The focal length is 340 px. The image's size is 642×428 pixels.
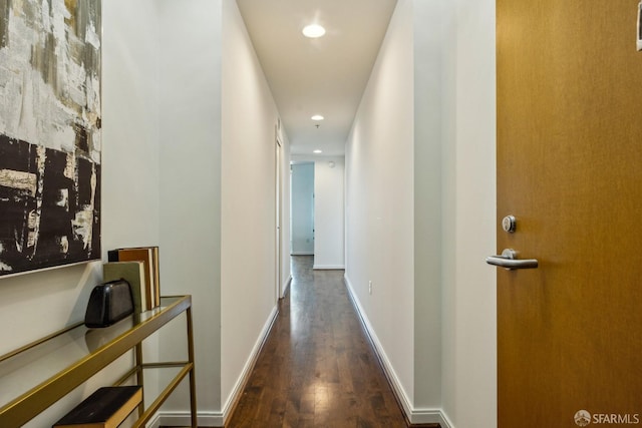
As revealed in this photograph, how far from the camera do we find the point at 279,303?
4555mm

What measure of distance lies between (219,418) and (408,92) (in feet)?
6.76

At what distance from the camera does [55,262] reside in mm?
1032

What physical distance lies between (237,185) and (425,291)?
4.27 feet

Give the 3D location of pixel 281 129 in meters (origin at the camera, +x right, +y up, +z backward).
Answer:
(-0.56, 1.20, -4.80)

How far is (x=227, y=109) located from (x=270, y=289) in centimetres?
228

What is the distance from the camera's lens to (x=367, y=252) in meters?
3.56

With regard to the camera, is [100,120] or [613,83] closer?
[613,83]

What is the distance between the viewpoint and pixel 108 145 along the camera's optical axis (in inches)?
54.4

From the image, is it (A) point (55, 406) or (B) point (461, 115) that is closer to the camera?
(A) point (55, 406)

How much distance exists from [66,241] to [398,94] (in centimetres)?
191

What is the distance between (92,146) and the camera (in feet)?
4.00

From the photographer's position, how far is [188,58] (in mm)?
1810

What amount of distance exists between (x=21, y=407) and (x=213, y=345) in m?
1.20

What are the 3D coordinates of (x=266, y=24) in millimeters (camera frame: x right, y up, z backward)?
(-394, 1366, -2432)

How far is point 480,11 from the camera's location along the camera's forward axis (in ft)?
4.42

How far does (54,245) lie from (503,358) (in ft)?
4.70

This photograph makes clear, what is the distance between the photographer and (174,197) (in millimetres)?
1809

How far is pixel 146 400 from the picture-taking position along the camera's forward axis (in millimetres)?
1716

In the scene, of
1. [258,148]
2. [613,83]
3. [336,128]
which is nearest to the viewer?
[613,83]

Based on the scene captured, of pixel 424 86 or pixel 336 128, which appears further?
pixel 336 128

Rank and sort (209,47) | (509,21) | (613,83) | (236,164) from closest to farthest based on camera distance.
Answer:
1. (613,83)
2. (509,21)
3. (209,47)
4. (236,164)

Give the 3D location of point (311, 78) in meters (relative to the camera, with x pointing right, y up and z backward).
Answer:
(-0.10, 1.37, -3.41)
